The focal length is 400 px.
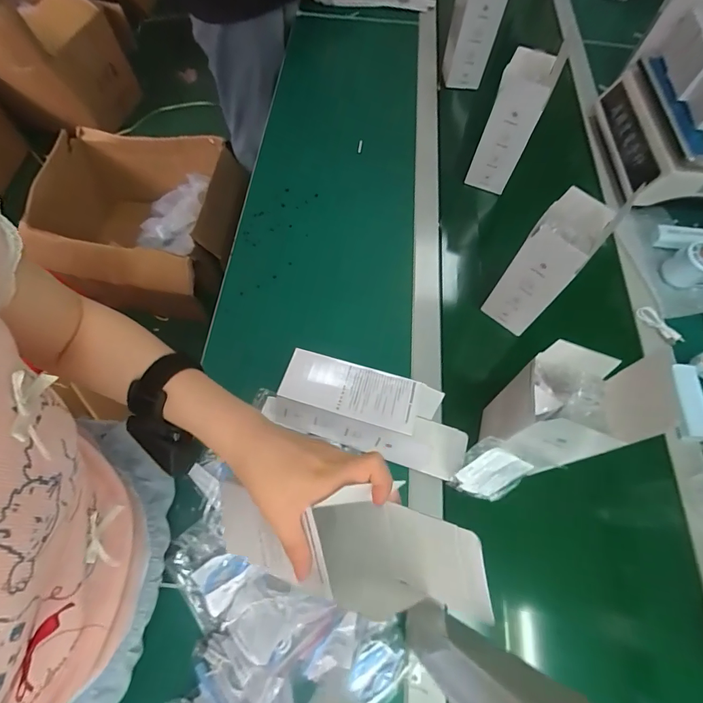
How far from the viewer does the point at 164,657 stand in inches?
19.49

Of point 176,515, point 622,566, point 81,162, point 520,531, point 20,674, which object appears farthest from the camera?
point 81,162

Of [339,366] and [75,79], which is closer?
[339,366]

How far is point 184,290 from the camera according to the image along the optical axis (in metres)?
1.24

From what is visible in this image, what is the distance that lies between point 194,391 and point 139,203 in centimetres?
153.8

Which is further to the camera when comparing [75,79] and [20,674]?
[75,79]

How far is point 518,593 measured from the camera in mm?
603

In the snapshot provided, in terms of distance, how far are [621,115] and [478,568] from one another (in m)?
0.89

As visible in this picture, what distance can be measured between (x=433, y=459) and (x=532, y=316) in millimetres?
243

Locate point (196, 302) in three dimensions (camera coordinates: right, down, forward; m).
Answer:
(-0.484, -0.154, 1.247)

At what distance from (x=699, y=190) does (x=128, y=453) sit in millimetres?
944

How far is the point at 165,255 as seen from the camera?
3.921ft

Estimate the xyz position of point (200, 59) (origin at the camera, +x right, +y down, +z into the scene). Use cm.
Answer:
(-70.0, -135.7, 185.1)

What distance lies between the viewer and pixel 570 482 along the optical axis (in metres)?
0.64

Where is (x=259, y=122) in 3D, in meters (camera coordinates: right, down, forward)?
(-0.257, -0.639, 1.110)

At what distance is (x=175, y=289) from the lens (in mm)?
1237

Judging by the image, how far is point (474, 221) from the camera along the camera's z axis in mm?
1048

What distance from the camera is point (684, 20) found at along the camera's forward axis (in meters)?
0.72

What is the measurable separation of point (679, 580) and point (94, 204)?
1937 mm

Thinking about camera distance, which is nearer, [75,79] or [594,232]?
[594,232]

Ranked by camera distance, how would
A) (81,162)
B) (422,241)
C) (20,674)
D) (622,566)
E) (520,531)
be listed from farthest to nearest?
(81,162) → (422,241) → (520,531) → (622,566) → (20,674)

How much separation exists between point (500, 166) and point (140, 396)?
672 mm

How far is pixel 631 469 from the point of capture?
1.950 ft
